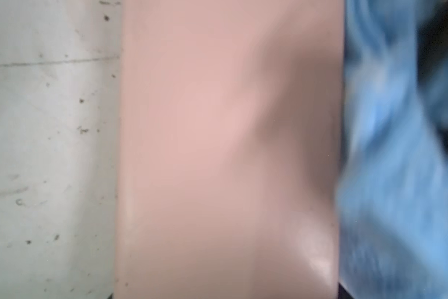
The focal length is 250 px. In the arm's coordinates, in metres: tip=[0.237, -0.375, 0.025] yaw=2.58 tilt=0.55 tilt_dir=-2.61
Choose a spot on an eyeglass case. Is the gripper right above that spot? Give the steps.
Eyeglass case: at (223, 130)
Going straight down, the gripper lands at: (219, 280)
Error right in the image ≈ -0.007 m
Error up in the image ≈ 0.057 m
Image right, in the arm's axes = (cos(yaw), sin(yaw)) = (cos(2.58), sin(2.58)) = (-0.846, 0.533)
Image up, in the arm's axes = (-sin(yaw), cos(yaw)) = (-0.533, -0.846)
Move = error right × image right + error up × image up = -0.007 × (-0.846, 0.533) + 0.057 × (-0.533, -0.846) = (-0.024, -0.052) m
Target = tip + move = (0.237, -0.375) + (-0.024, -0.052) = (0.213, -0.427) m
Length of the move = √((-0.024)² + (-0.052)²) = 0.057 m
Lined up (within 0.02 m)? 0.057 ≥ 0.02, so no
